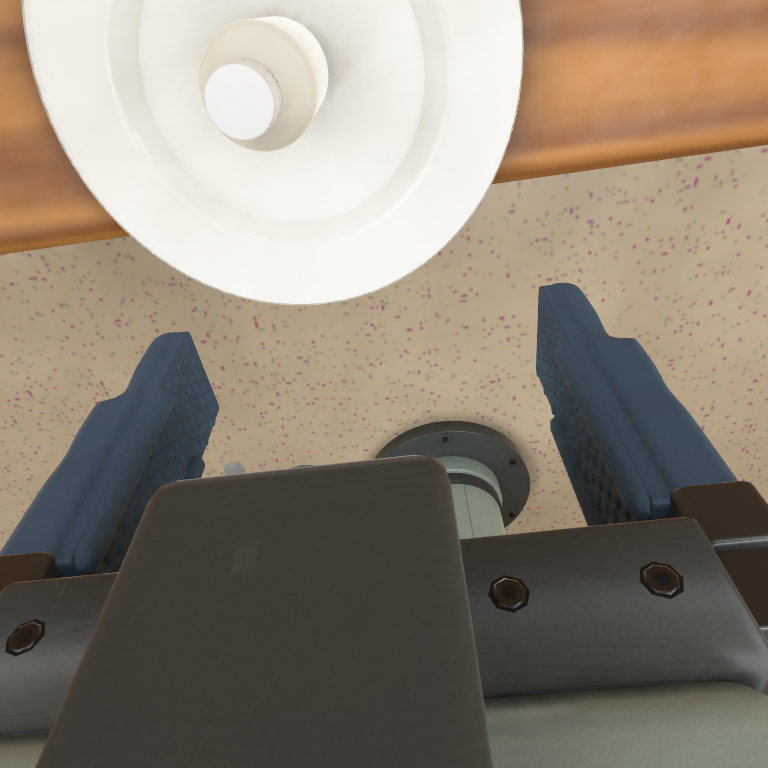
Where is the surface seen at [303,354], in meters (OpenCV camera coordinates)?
(-0.205, -0.075, 1.410)

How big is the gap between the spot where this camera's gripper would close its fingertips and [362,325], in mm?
1215

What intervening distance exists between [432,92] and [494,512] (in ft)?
4.175

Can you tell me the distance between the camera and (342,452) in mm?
1597

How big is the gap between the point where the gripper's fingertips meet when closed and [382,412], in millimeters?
1362

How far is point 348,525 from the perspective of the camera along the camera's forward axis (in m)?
0.050

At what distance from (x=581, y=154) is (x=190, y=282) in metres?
1.118

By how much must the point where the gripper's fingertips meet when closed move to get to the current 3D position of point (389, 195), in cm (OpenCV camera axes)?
(0.8, -10.7, 18.3)

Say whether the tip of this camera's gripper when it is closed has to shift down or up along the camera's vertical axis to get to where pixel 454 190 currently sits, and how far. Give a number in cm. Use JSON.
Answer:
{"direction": "up", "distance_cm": 10.6}

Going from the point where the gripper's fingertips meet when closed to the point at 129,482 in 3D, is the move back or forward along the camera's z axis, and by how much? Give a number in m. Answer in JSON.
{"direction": "back", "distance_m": 0.049}

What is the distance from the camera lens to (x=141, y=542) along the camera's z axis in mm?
52

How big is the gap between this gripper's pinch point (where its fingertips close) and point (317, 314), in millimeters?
1209

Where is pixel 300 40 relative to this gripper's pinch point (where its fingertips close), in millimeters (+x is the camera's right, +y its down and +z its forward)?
(-31, -137, 78)

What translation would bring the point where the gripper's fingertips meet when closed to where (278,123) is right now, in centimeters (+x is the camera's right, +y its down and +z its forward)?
(-3.9, -9.8, 7.0)

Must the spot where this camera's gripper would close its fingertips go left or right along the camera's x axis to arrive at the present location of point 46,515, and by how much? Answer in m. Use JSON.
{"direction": "left", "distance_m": 0.057}

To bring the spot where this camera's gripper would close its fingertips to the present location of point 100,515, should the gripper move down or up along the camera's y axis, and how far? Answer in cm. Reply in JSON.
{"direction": "down", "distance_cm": 3.3}

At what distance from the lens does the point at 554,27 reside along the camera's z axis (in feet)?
0.989

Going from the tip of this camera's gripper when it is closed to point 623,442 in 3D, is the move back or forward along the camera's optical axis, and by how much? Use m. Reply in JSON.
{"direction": "back", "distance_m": 0.061}

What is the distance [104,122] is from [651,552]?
349mm

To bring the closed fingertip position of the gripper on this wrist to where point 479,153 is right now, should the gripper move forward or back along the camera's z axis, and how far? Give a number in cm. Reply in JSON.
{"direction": "forward", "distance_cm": 16.2}
